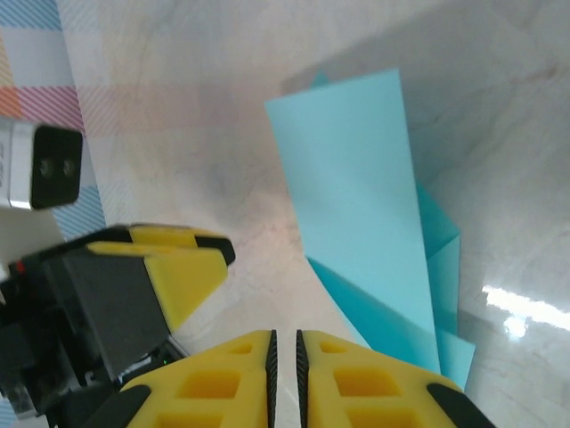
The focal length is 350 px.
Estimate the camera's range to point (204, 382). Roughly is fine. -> 7 cm
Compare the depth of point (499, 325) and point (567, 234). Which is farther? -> point (499, 325)
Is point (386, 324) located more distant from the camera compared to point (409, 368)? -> yes
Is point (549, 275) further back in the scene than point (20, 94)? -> no
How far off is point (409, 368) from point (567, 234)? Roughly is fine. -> 8 cm
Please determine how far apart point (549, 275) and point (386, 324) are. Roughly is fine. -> 7 cm
